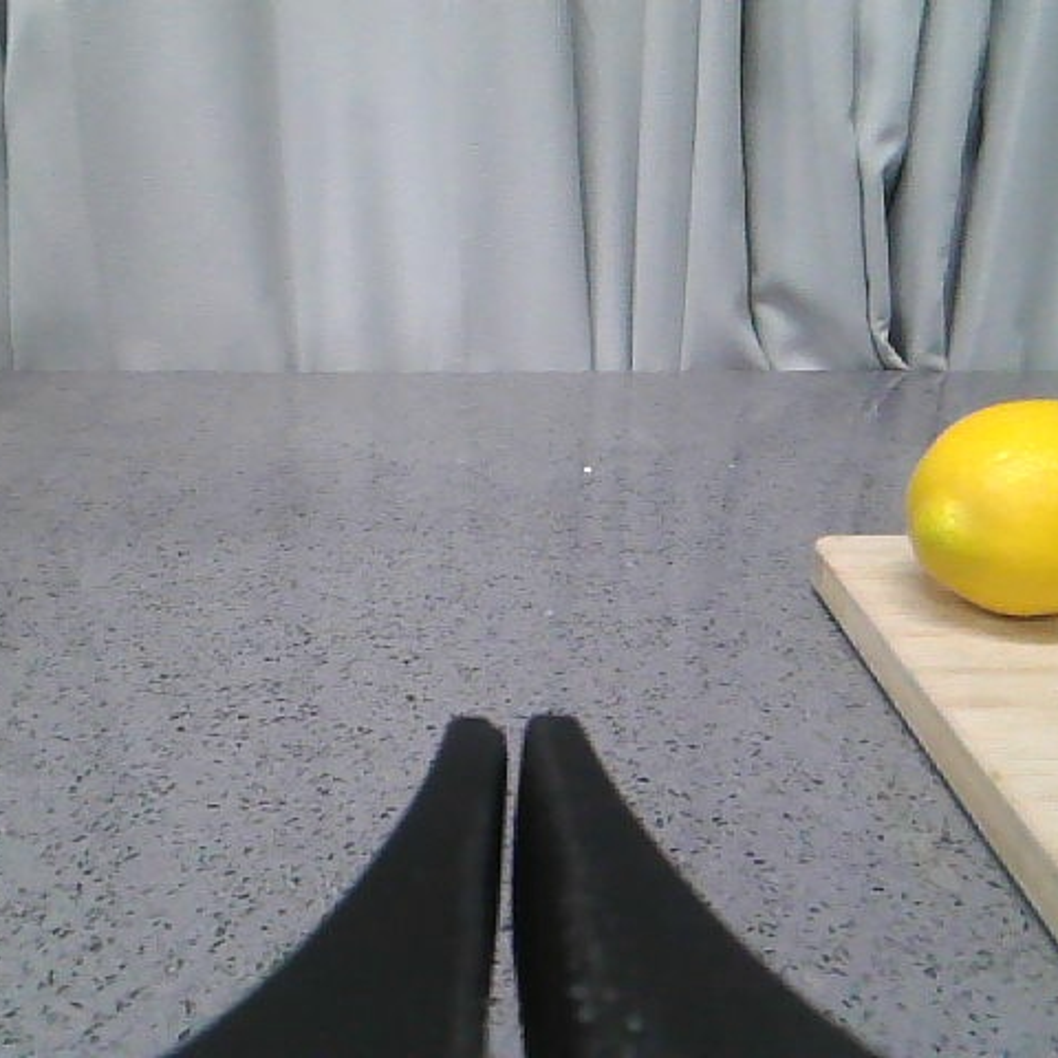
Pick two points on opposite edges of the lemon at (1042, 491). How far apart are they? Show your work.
Real size ≈ 6.5 cm
Opposite edges: (1042, 400), (1042, 616)
Apparent size = 616 - 400 = 216 px
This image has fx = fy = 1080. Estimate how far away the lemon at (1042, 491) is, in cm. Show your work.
Depth = focal length × real size / apparent size = 1080 × 6.5 / 216 = 32.5 cm
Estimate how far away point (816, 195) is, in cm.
66.6
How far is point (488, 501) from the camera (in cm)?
48.4
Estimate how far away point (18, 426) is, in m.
0.593
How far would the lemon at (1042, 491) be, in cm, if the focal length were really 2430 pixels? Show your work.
Depth = focal length × real size / apparent size = 2430 × 6.5 / 216 = 73.1 cm
